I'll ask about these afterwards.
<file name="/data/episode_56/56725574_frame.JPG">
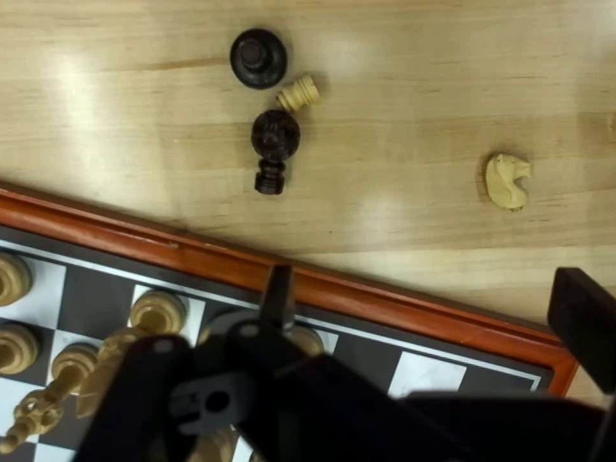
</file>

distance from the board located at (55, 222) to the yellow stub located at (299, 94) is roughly 6.0 inches
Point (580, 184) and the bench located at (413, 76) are 4.6 inches apart.
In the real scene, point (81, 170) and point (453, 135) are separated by 8.4 inches, point to point.
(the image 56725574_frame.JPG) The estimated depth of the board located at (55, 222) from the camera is 10.6 inches.
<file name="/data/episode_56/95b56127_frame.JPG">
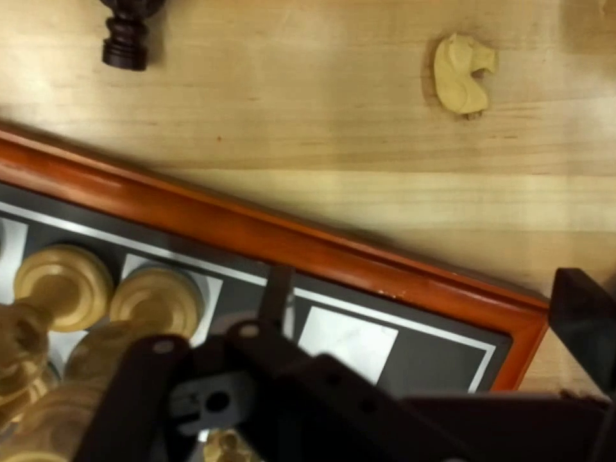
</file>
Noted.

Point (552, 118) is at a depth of 8.0 inches.
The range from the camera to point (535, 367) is 9.3 inches.
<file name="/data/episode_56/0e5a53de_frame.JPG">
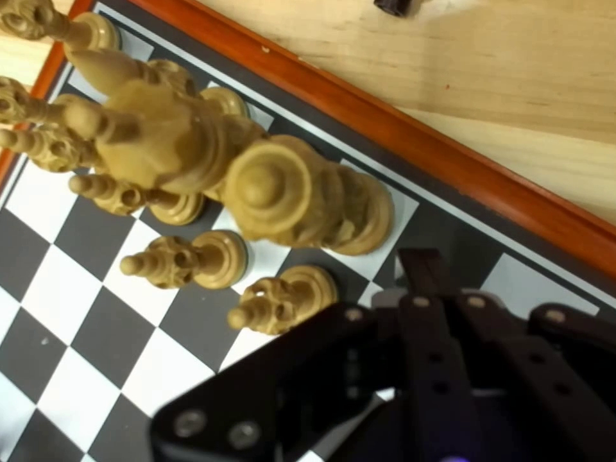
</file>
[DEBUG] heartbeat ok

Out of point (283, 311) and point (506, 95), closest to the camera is point (283, 311).
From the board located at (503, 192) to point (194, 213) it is 5.6 inches.
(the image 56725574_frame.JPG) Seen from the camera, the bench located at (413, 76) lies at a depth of 10.1 inches.
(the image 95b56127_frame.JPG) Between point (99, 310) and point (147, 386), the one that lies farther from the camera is point (99, 310).
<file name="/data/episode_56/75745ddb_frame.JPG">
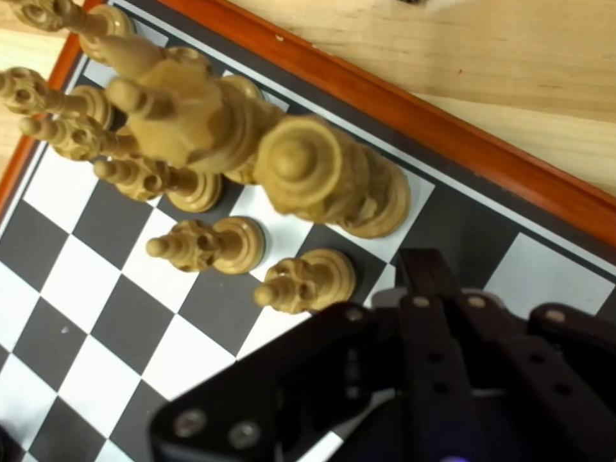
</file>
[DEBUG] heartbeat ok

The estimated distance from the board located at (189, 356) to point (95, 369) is 2.3 inches.
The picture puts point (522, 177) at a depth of 7.6 inches.
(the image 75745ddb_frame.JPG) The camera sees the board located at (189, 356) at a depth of 9.5 inches.
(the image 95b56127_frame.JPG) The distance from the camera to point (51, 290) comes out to 7.2 inches.
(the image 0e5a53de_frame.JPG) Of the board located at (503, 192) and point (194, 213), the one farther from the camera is point (194, 213).
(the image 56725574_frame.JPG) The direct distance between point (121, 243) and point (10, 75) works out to 4.2 inches.
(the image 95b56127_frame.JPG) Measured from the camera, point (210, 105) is 7.9 inches away.
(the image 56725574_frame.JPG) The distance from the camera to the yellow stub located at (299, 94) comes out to 9.8 inches.
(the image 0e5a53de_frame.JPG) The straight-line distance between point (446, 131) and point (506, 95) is 1.2 inches.
